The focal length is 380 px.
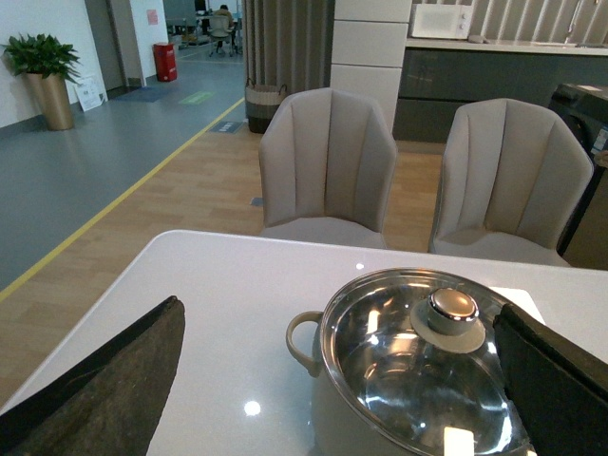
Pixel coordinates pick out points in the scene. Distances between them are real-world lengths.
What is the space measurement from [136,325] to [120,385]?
0.054ft

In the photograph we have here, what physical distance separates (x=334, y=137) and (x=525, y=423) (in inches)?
52.93

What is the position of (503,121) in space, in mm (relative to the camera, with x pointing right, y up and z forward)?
(671, 378, 1259)

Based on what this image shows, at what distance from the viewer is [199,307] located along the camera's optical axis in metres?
0.63

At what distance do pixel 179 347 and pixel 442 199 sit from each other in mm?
1327

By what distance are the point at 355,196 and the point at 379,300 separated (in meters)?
1.02

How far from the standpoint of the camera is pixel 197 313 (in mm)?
614

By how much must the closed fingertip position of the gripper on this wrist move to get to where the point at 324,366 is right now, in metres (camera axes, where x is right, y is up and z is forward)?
(0.011, -0.100, 0.247)

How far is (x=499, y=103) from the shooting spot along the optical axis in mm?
1253

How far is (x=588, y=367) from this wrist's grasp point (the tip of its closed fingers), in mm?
55

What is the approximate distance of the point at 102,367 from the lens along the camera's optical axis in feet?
0.23

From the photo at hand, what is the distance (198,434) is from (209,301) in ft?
0.79

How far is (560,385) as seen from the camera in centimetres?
7.7

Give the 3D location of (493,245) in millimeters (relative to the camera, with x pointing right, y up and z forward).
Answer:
(682, -41, 1353)

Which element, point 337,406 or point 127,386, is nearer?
point 127,386

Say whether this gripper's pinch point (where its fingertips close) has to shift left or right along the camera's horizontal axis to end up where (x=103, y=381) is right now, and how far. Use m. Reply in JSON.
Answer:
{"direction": "left", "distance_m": 0.045}

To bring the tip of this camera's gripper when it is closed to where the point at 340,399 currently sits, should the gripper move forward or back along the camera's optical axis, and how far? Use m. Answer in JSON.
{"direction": "forward", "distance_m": 0.222}

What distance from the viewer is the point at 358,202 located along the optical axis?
1432 mm

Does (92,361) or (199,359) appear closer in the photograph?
(92,361)

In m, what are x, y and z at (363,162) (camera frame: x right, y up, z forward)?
(0.215, 0.255, 1.359)

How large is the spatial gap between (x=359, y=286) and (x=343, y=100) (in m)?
1.02

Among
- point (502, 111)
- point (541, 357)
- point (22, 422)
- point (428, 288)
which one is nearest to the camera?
point (22, 422)

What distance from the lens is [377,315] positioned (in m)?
0.44

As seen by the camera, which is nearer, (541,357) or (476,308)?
(541,357)

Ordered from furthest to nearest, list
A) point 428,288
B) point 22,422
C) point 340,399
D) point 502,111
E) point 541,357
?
1. point 502,111
2. point 428,288
3. point 340,399
4. point 541,357
5. point 22,422

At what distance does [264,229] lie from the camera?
56.28 inches

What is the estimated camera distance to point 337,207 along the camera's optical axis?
1.49m
